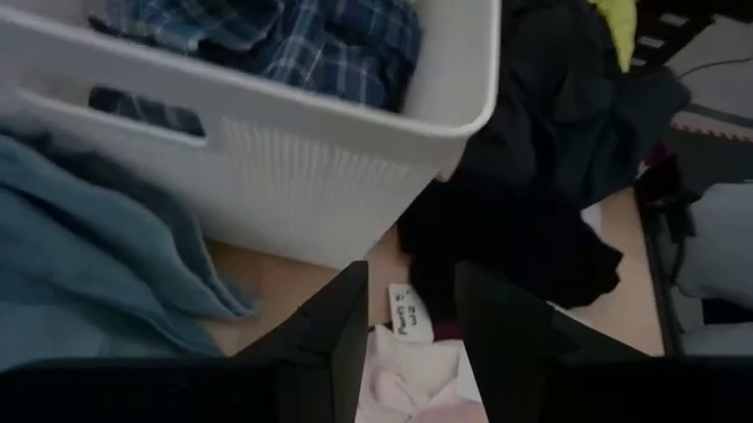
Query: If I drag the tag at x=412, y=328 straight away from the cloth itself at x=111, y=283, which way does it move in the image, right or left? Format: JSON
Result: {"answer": "right"}
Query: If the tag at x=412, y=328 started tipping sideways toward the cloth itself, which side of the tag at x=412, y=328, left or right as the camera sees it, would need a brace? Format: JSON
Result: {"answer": "left"}
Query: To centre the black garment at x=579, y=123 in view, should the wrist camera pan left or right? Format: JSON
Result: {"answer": "right"}
